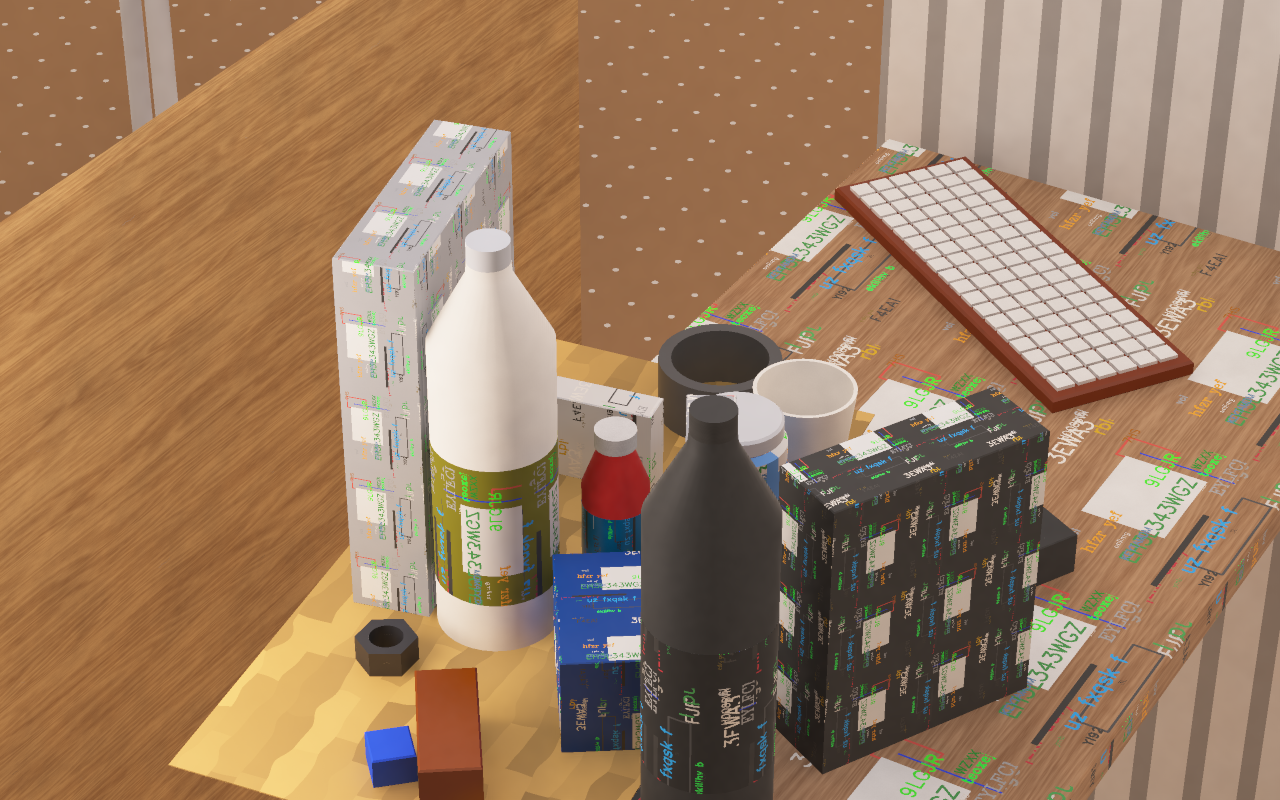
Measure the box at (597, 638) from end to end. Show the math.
Actual span ≈ 14.0 cm
Edges: (596, 553), (599, 750)
Span in the image = sqrt((599 - 596)^2 + (750 - 553)^2) = 197 px
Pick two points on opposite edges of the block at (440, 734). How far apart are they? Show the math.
Actual span ≈ 4.1 cm
Edges: (417, 736), (480, 733)
Span in the image = sqrt((480 - 417)^2 + (736 - 733)^2) = 63 px
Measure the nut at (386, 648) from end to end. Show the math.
Actual span ≈ 4.4 cm
Edges: (355, 648), (418, 648)
Span in the image = 418 - 355 = 63 px
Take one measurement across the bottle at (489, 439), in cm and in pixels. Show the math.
Actual span ≈ 8.7 cm
Edges: (429, 442), (557, 436)
Span in the image = sqrt((557 - 429)^2 + (442 - 436)^2) = 128 px
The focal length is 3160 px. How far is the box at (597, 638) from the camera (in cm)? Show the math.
Distance from the camera = focal length * actual span / span in the image = 3160 * 14.0 / 197 = 224.6 cm
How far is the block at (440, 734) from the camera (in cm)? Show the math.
Distance from the camera = focal length * actual span / span in the image = 3160 * 4.1 / 63 = 205.7 cm
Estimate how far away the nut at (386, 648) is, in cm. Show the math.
Distance from the camera = focal length * actual span / span in the image = 3160 * 4.4 / 63 = 220.7 cm
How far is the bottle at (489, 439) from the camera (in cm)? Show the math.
Distance from the camera = focal length * actual span / span in the image = 3160 * 8.7 / 128 = 214.8 cm
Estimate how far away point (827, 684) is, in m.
2.065
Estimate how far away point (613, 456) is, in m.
2.174
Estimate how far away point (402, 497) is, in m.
2.192
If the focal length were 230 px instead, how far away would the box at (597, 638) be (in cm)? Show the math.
Distance from the camera = focal length * actual span / span in the image = 230 * 14.0 / 197 = 16.3 cm
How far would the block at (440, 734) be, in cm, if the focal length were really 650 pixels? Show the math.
Distance from the camera = focal length * actual span / span in the image = 650 * 4.1 / 63 = 42.3 cm
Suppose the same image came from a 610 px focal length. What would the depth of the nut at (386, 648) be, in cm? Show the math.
Distance from the camera = focal length * actual span / span in the image = 610 * 4.4 / 63 = 42.6 cm
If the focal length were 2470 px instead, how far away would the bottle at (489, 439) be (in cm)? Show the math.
Distance from the camera = focal length * actual span / span in the image = 2470 * 8.7 / 128 = 167.9 cm
